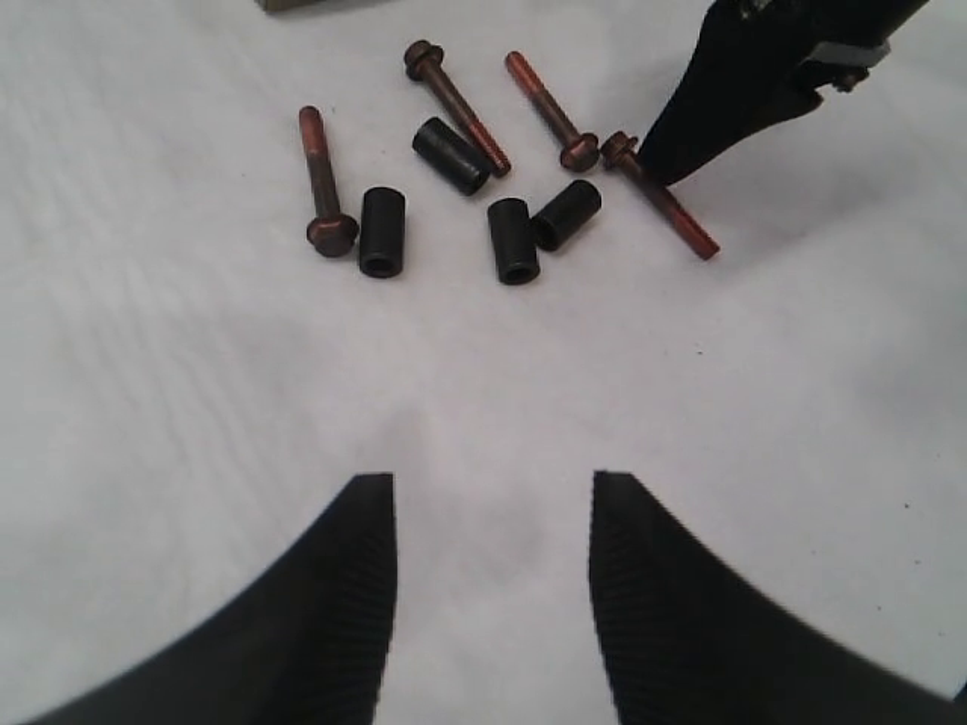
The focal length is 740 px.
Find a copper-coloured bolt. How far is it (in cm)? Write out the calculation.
Position in the image: (620, 147)
Endpoints: (608, 139), (718, 249)
Size in pixels = √((718 − 608)² + (249 − 139)²) = 156 px
True size ≈ 7.1 cm
Depth = focal length × true size ÷ size in pixels = 740 × 7.1 ÷ 156 = 33.7 cm
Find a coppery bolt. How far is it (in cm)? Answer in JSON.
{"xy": [334, 230], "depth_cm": 28.0}
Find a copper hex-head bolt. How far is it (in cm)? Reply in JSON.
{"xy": [579, 157], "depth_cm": 33.9}
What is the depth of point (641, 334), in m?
0.316
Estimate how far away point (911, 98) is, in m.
0.453
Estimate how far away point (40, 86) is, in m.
0.292
